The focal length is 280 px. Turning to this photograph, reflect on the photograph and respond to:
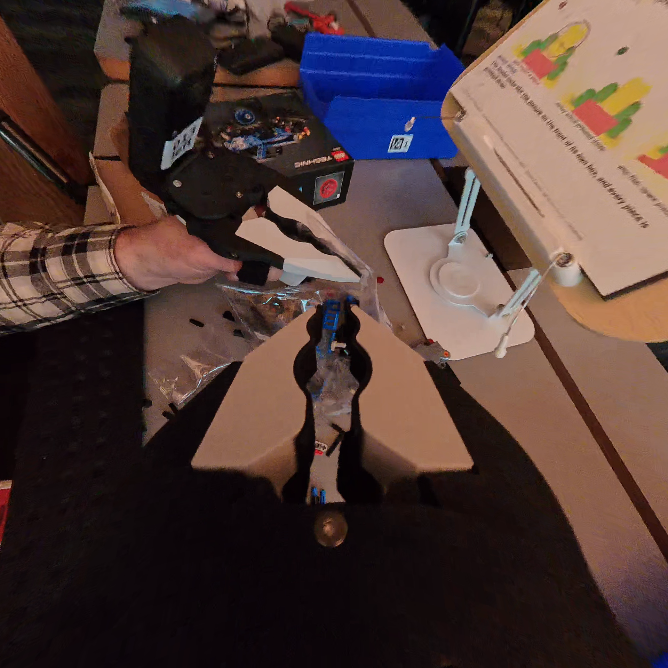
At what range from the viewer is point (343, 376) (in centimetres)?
25.7

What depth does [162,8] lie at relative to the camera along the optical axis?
56.5 cm

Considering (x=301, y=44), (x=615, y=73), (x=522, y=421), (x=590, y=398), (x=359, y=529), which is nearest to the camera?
(x=359, y=529)

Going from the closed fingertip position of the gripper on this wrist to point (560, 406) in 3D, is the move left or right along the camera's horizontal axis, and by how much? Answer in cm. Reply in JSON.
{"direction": "right", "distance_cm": 28.9}

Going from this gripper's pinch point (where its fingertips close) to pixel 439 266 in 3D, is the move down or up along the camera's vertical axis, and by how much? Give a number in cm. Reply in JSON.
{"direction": "up", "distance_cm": 8.8}

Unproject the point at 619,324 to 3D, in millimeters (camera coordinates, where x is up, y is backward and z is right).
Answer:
(7, -207, 210)

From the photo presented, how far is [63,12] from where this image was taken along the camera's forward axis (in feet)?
6.439

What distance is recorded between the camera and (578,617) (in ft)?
0.133

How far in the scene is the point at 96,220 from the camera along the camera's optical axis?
38.9 centimetres

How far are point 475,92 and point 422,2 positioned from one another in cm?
255.2

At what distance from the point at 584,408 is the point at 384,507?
0.446 metres

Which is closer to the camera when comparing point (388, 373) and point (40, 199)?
point (388, 373)

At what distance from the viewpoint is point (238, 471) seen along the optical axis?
0.062 metres

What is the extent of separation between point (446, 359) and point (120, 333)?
0.373 metres

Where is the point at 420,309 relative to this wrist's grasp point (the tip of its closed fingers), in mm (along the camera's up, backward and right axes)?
(19, -240, 120)

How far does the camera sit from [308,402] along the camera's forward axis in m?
0.079

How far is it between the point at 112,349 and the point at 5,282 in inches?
3.79

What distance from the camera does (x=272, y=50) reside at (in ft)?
1.803

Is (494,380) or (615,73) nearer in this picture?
(615,73)

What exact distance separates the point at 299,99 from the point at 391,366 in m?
0.542

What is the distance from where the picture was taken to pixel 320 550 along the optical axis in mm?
47

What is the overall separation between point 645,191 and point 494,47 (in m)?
0.230

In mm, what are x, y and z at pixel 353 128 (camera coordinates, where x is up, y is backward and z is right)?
(341, -465, 32)

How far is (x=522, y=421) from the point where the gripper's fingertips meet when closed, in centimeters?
32.2

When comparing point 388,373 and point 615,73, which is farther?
point 615,73

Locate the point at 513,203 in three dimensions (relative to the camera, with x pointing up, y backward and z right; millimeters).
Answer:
(114, -244, 156)

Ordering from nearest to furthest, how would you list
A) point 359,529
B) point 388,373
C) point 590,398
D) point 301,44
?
point 359,529, point 388,373, point 590,398, point 301,44
